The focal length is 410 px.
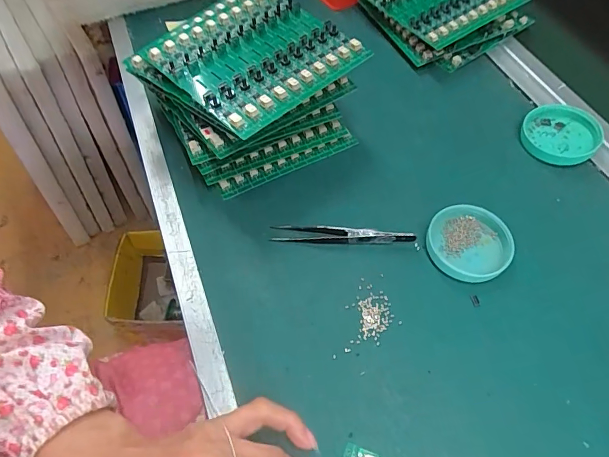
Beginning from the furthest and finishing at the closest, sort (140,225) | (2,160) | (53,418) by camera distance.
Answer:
(2,160)
(140,225)
(53,418)

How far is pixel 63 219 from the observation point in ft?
3.628

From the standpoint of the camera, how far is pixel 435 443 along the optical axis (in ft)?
0.859

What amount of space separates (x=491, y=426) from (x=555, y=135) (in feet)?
0.927

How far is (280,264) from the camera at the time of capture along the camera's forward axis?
33.2 centimetres

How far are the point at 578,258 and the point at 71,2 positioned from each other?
0.579 meters

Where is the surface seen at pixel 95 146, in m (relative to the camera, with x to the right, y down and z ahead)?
(-0.500, -0.196, 0.985)

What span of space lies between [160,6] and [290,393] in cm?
48.8

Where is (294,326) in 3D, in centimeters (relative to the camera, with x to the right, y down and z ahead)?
(-0.7, 7.3, 30.4)

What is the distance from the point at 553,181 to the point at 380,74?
19.3 cm

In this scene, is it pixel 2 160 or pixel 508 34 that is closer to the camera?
pixel 508 34

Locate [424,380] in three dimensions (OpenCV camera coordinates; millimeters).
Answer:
(82, 104, 282)

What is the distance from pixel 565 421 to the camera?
0.270m

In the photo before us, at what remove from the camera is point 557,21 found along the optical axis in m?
0.548

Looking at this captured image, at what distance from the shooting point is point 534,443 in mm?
264

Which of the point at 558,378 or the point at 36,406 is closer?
the point at 36,406

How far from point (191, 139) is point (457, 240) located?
0.793 ft

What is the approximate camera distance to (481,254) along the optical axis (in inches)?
13.04

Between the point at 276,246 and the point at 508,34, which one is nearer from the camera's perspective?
the point at 276,246

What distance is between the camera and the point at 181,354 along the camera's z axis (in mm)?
456

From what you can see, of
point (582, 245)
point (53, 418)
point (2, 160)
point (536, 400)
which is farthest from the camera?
point (2, 160)

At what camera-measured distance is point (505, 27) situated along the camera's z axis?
0.472m

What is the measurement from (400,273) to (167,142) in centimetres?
24.8
